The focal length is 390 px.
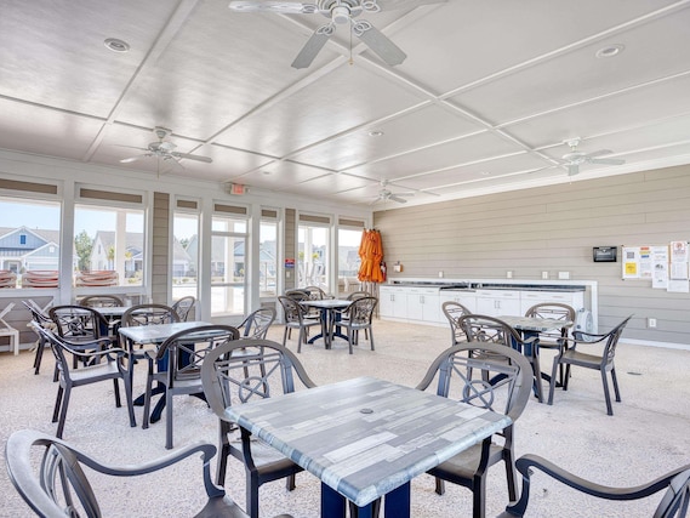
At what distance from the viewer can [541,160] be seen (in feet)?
20.9

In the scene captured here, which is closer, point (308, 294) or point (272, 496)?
point (272, 496)

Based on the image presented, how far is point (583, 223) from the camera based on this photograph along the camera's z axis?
7131 millimetres

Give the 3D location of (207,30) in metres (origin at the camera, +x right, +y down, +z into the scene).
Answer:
(-1.07, -1.79, 3.08)

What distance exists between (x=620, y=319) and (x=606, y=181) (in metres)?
2.47

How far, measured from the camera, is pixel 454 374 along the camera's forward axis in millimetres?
4734

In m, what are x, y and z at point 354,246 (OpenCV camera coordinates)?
(0.29, -0.35, 11.05)

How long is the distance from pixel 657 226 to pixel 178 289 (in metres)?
8.71

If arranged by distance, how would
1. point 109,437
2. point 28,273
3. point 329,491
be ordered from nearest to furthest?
point 329,491 < point 109,437 < point 28,273

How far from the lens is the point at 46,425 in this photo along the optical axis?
3273 mm

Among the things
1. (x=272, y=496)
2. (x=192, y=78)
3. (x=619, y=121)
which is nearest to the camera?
(x=272, y=496)

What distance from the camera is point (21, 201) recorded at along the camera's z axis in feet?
21.0

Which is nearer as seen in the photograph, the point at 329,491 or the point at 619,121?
the point at 329,491

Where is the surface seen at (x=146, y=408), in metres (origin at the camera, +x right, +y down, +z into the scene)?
(-1.63, 1.22, 3.23)

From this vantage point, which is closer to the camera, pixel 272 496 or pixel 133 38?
pixel 272 496

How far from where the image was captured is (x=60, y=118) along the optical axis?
4839 mm

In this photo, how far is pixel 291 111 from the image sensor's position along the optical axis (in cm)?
453

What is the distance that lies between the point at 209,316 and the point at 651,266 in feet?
27.0

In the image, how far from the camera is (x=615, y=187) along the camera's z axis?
6738 millimetres

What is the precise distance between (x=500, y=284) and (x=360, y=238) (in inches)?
166

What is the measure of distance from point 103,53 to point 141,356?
2650 mm

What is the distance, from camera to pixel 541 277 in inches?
304

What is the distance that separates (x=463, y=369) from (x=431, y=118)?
133 inches
